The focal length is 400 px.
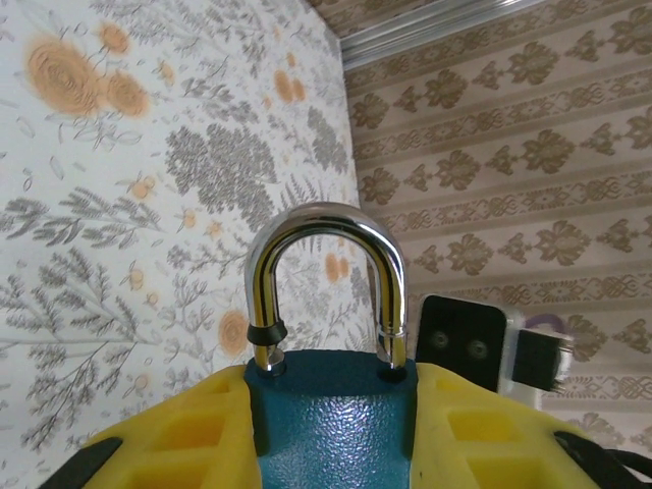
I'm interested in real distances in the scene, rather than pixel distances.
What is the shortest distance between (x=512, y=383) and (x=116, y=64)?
0.310m

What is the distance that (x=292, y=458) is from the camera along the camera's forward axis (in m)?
0.078

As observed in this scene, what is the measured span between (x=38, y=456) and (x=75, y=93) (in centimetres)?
20.7

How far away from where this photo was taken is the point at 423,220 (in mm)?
680

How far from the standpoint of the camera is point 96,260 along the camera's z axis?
0.792ft

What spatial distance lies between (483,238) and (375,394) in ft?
2.003

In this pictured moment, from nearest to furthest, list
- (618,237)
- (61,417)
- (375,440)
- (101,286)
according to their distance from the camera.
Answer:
1. (375,440)
2. (61,417)
3. (101,286)
4. (618,237)

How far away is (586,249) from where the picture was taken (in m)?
0.576

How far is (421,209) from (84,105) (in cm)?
53.5

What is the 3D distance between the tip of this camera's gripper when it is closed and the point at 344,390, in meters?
0.017

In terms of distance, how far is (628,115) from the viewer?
0.559 meters

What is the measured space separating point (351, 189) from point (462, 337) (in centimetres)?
48.3

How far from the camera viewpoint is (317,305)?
1.596 feet

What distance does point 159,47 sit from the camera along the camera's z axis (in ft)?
1.021

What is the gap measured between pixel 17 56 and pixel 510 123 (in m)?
0.620

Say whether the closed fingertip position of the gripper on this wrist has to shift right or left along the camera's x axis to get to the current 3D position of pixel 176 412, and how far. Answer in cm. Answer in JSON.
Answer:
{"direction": "left", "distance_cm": 3.0}

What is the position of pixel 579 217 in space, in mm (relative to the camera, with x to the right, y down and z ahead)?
(369, -41, 581)

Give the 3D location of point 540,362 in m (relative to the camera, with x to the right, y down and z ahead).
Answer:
(0.089, 0.049, 0.166)

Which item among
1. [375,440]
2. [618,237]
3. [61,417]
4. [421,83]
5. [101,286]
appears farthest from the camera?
[421,83]

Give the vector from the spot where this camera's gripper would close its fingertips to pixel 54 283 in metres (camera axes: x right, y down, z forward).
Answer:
(-0.154, -0.013, 0.124)

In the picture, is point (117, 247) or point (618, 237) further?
point (618, 237)

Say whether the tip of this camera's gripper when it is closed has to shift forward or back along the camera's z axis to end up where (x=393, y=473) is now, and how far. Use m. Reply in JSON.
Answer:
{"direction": "back", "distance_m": 0.023}

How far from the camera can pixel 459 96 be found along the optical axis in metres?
0.659

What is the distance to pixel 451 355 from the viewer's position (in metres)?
0.182

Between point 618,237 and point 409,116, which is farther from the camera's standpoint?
point 409,116

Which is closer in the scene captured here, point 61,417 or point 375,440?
point 375,440

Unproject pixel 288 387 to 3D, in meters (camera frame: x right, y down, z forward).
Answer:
(-0.008, 0.029, 0.081)
